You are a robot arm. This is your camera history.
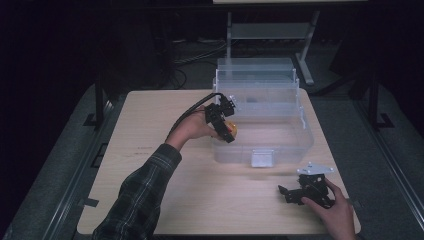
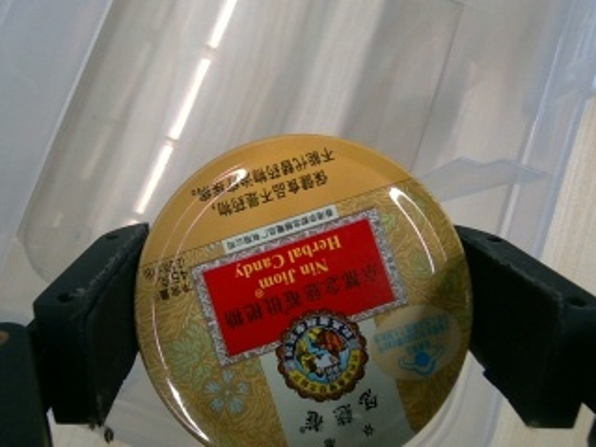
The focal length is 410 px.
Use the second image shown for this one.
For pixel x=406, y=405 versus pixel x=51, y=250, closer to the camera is pixel x=406, y=405.
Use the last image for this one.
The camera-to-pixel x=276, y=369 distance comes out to 3.1 inches.
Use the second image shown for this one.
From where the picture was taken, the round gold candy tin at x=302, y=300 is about 3.1 inches away.
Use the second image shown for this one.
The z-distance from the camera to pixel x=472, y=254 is 3.6 inches.
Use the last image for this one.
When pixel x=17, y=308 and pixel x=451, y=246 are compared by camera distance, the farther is pixel x=17, y=308.
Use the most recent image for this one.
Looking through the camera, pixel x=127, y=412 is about 7.5 inches away.
